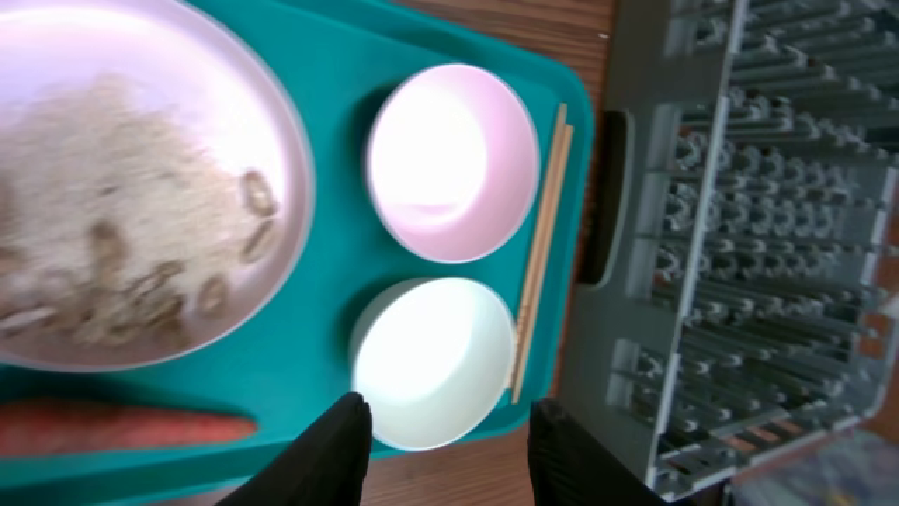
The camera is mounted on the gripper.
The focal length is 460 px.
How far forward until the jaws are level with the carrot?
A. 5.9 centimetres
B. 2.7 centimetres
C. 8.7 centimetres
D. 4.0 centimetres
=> C
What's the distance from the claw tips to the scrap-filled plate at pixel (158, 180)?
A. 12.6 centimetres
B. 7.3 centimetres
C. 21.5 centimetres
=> C
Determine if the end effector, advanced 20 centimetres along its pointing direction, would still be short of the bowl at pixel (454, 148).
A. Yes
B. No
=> A
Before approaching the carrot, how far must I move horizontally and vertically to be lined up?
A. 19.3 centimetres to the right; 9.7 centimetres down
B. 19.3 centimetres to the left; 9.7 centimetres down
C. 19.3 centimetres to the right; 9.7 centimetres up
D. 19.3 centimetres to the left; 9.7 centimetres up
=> B
